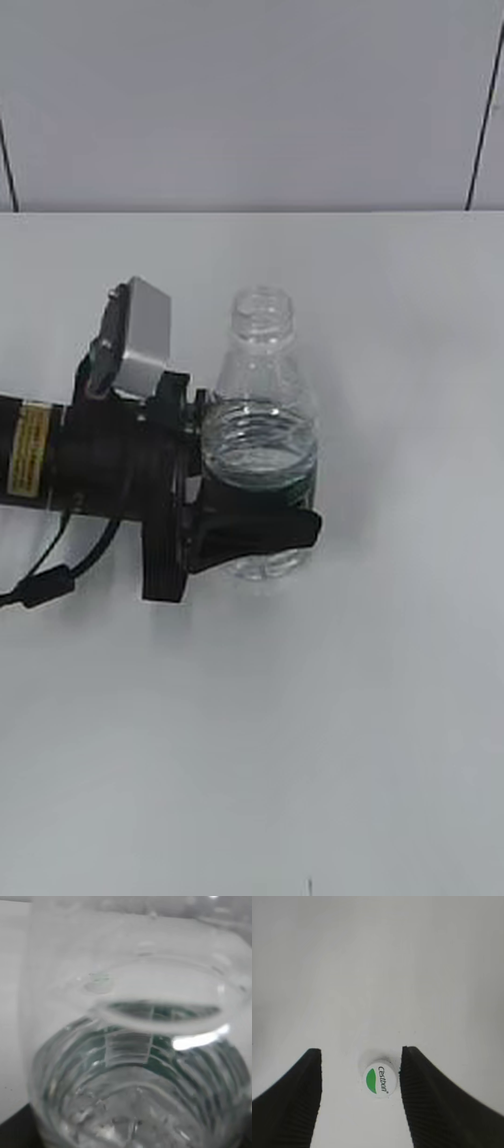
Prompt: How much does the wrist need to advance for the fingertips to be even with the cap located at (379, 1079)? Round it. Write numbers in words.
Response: three inches

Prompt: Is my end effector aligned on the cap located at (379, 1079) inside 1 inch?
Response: no

